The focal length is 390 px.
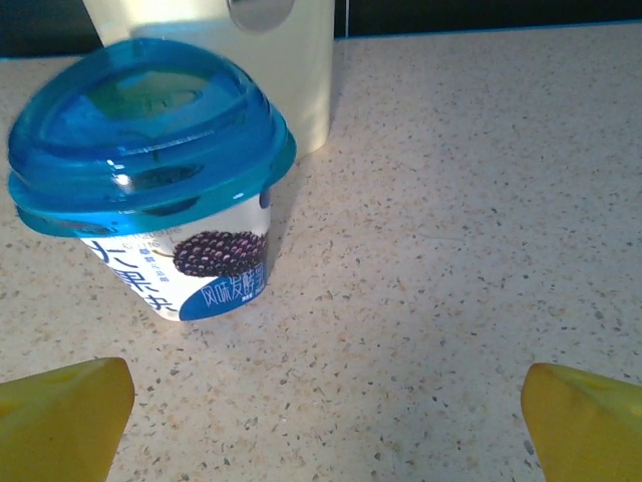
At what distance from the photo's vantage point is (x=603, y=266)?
22.4cm

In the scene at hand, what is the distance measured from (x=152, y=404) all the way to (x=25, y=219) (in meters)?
0.099

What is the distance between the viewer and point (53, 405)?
0.226 ft

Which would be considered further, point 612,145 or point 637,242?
point 612,145

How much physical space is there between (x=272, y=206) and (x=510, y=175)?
169mm

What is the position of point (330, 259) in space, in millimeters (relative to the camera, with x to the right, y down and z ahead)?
(6, 11, 231)

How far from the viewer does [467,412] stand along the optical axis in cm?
17.4

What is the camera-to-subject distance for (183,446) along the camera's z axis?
0.549 feet

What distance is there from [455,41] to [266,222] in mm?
360

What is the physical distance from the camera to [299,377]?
186mm

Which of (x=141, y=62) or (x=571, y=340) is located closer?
(x=141, y=62)

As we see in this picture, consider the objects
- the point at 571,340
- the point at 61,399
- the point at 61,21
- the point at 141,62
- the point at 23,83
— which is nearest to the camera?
the point at 61,399

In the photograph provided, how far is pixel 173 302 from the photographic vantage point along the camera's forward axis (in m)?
0.183

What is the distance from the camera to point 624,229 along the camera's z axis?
0.242 metres

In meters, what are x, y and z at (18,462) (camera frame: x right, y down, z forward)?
(-0.048, 0.035, 0.062)

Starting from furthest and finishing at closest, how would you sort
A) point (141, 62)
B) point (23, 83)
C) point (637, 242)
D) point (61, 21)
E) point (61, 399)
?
point (61, 21) → point (23, 83) → point (637, 242) → point (141, 62) → point (61, 399)

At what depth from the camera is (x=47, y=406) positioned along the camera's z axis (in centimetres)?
6.8

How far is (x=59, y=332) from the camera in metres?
0.203

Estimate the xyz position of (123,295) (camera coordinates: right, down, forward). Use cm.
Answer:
(-11.0, 3.1, 21.7)

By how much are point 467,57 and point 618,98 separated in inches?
5.44

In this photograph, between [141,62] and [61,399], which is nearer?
[61,399]

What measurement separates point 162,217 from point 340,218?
140 mm
